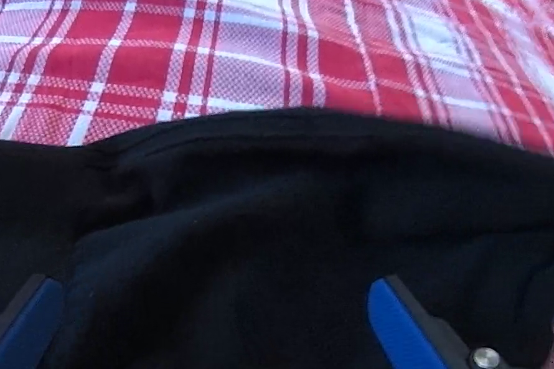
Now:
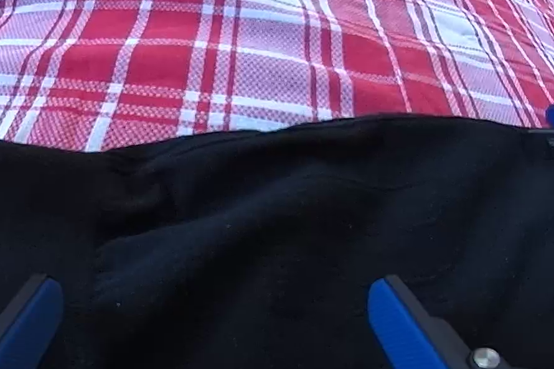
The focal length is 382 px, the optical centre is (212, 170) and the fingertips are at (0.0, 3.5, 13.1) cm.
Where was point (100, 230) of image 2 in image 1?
[80, 224]
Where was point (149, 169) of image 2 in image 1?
[127, 166]
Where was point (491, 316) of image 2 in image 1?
[462, 315]
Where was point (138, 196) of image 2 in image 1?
[115, 191]
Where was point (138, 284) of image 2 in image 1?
[116, 277]
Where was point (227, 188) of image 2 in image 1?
[199, 186]
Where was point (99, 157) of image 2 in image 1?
[80, 153]
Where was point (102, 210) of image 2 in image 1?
[82, 206]
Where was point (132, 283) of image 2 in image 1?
[110, 276]
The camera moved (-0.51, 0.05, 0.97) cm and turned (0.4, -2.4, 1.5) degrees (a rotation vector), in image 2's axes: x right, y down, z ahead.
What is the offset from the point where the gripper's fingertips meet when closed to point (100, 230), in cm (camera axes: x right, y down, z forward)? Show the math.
Match in image 1: (80, 224)
Lens distortion: small
With the camera's turn undone = (80, 224) rotated by (-0.4, 2.4, -1.5) degrees = (99, 229)
Disparity in x = 99 - 100 = -1 px, too small to triangulate
Depth ≈ 13.3 cm
Right of the camera ≈ -4.1 cm
Down from the camera ≈ 2.2 cm
From the fingertips = (right, down, depth) - fingertips = (-4.1, 2.2, 13.3) - (0.0, 3.5, 13.1) = (-4.1, -1.3, 0.2) cm
Would closing now pinch that exact spot? maybe
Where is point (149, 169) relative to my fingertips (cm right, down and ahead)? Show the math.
Match in image 1: (127, 166)
Lens distortion: small
With the camera's turn undone = (127, 166) rotated by (-0.4, 2.4, -1.5) degrees = (144, 171)
Disparity in x = 144 - 149 = -5 px, too small to triangulate
Depth ≈ 15.5 cm
Right of the camera = (x - centre x) * depth / focal length = (149 - 212) * 15.5 / 382 = -2.6 cm
Down from the camera = (y - centre y) * depth / focal length = (169 - 170) * 15.5 / 382 = 0.0 cm
From the fingertips = (right, down, depth) - fingertips = (-2.6, 0.0, 15.5) - (0.0, 3.5, 13.1) = (-2.6, -3.5, 2.4) cm
Would closing now pinch that exact spot? no
